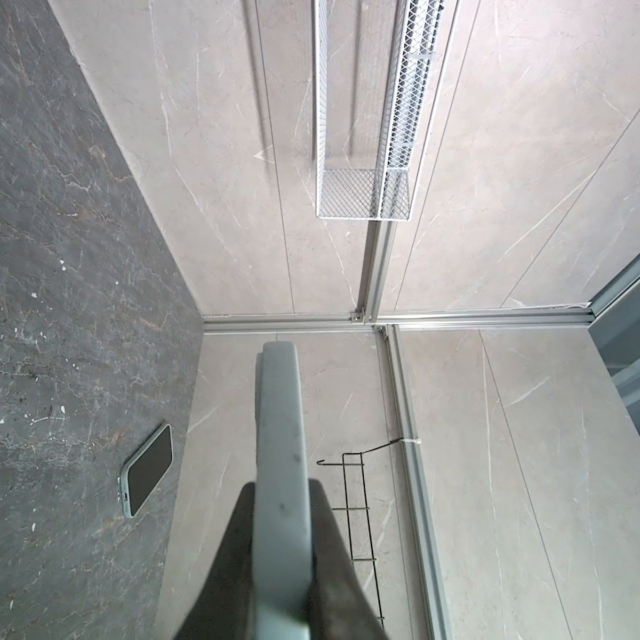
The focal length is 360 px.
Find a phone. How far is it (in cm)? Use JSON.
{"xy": [143, 470], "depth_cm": 55.0}
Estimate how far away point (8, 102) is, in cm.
33.4
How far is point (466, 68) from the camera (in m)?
0.455
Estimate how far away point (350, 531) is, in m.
0.683
